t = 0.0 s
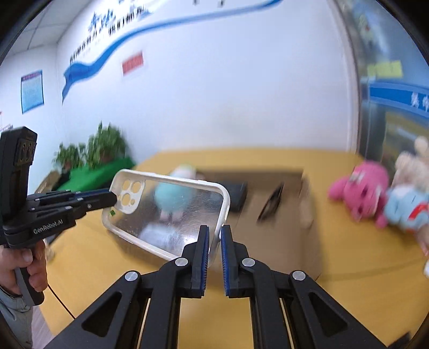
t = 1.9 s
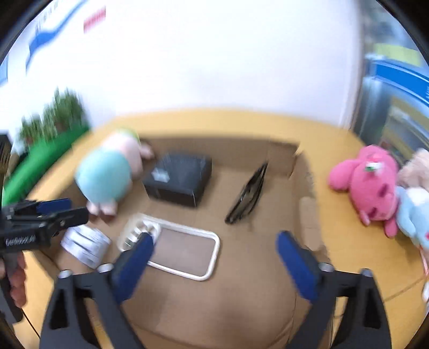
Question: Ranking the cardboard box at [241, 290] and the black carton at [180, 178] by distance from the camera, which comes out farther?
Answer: The black carton.

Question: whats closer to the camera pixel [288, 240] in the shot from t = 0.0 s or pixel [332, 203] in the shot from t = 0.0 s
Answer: Pixel [288, 240] in the shot from t = 0.0 s.

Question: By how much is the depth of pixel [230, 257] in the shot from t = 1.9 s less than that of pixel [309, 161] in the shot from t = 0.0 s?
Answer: 0.471 metres.

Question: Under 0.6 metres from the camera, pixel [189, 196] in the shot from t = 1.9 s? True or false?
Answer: True.

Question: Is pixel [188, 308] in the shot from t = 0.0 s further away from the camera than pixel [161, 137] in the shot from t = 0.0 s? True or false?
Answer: False.

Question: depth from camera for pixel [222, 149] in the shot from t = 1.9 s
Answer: 0.339 metres.

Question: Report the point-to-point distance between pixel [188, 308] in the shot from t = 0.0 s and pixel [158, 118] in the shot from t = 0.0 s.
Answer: 1.113 metres.

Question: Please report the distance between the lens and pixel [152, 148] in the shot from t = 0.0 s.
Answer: 1.189 metres.

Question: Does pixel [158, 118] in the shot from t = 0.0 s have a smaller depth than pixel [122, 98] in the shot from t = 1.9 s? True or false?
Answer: False.

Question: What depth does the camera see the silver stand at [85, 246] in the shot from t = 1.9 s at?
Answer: 0.194 metres.

